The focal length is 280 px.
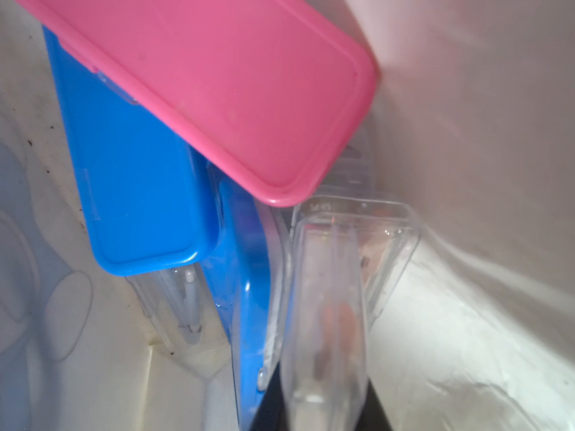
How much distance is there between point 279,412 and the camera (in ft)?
0.237

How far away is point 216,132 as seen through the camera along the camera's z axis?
0.284 feet

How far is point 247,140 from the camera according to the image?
0.279 feet

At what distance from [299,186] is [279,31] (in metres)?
0.041

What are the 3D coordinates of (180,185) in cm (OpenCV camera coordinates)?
(-3.9, -1.0, 10.8)

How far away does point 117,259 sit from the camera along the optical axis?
11.5cm

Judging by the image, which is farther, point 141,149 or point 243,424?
point 243,424

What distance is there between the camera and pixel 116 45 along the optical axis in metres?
0.090

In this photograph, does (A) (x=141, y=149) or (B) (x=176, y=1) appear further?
(A) (x=141, y=149)

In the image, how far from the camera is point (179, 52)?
87mm

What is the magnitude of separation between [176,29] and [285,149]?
4.6 centimetres

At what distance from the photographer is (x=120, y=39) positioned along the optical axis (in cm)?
9.0

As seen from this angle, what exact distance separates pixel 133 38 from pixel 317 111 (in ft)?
0.195

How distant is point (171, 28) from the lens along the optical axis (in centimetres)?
8.7

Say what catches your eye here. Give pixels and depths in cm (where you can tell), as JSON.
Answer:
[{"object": "clear compass set case", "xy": [322, 297]}, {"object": "pink case", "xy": [209, 65], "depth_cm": 8.6}]

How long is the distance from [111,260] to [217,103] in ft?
0.243

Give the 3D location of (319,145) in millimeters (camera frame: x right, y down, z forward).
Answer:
(9, -19, 82)
